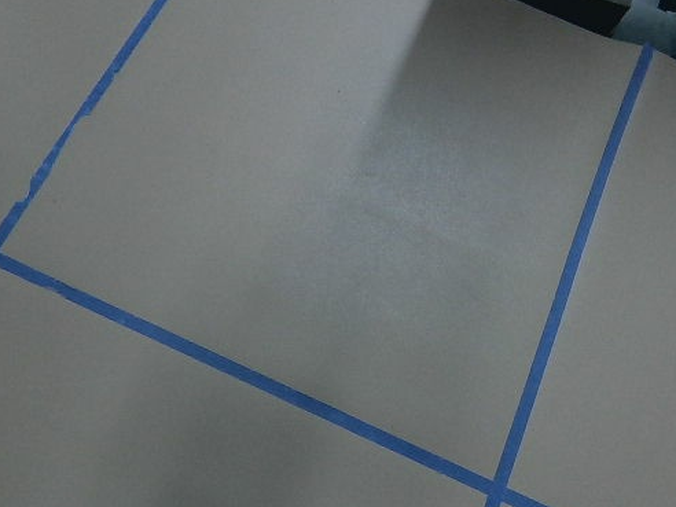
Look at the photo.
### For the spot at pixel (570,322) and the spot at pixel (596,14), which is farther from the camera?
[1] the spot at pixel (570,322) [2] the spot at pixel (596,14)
[2]

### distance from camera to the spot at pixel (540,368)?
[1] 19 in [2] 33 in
[1]

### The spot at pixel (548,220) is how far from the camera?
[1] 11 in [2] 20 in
[2]

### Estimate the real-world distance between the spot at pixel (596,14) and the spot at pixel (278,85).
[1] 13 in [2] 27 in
[1]

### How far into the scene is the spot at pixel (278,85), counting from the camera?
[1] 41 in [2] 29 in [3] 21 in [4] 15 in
[3]

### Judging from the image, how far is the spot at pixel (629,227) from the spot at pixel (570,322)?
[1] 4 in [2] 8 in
[1]

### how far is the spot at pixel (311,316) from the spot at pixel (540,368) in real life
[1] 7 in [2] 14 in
[1]

